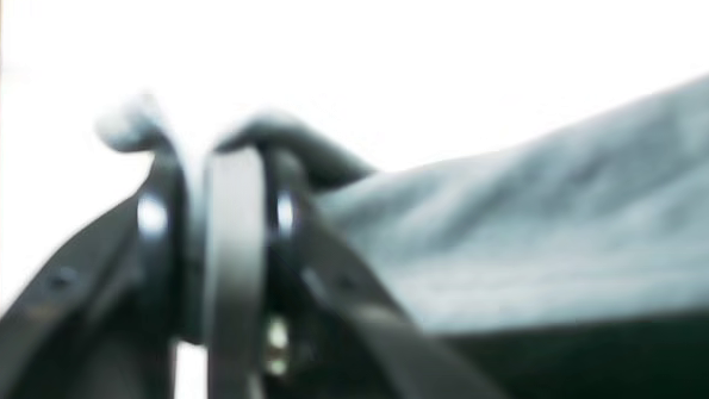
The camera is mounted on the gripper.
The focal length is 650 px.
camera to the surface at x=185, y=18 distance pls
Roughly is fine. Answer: 51 cm
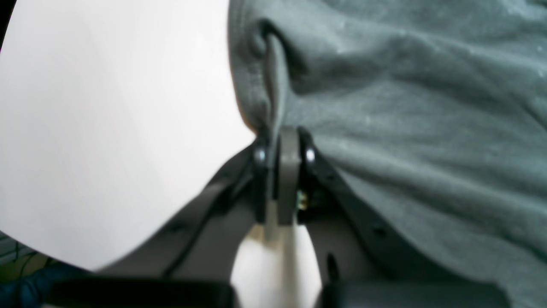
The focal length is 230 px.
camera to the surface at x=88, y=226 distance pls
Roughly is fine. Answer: 12 cm
